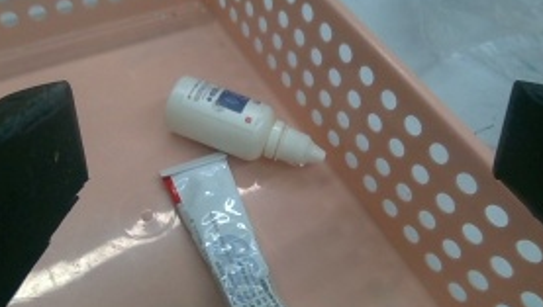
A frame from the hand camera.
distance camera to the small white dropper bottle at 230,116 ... 20.5 cm
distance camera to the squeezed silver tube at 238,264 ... 18.8 cm
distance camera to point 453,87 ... 28.7 cm
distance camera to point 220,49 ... 26.9 cm
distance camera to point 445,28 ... 31.9 cm
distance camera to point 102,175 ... 21.1 cm
